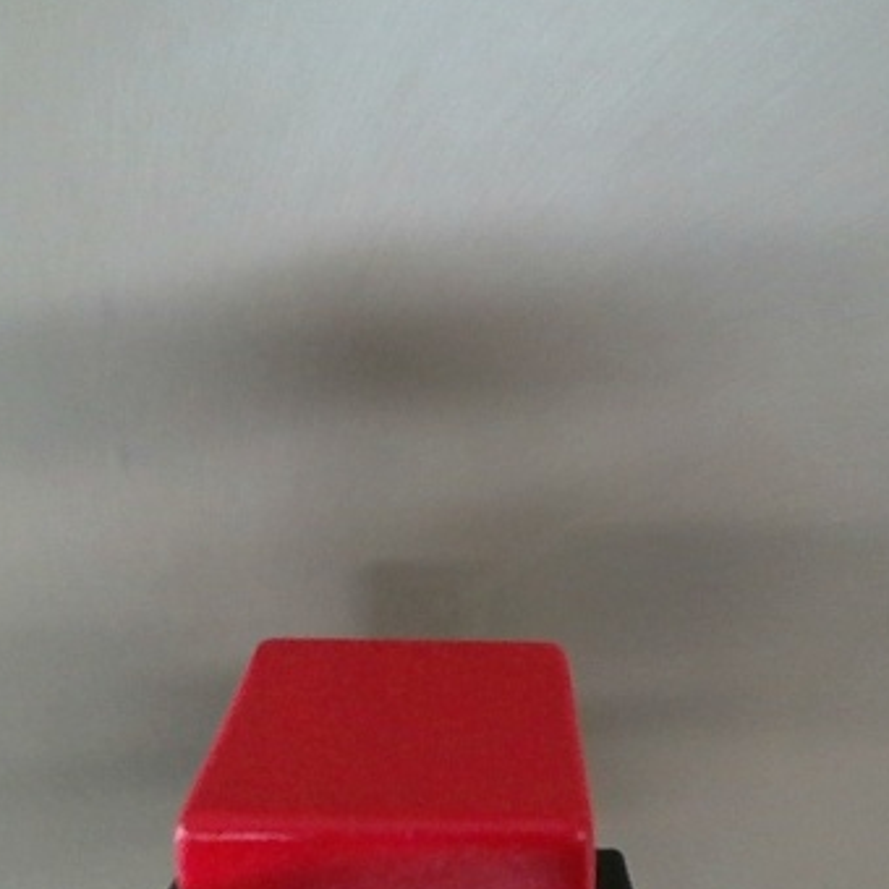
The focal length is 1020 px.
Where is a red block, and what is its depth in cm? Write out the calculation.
Position in the image: (388, 832)
Edges: (179, 886), (592, 886)
Size in pixels = 592 - 179 = 413 px
Actual size ≈ 4.7 cm
Depth = focal length × actual size / size in pixels = 1020 × 4.7 / 413 = 11.6 cm
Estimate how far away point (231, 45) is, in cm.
17.7
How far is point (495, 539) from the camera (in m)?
0.20
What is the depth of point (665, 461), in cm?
20.0
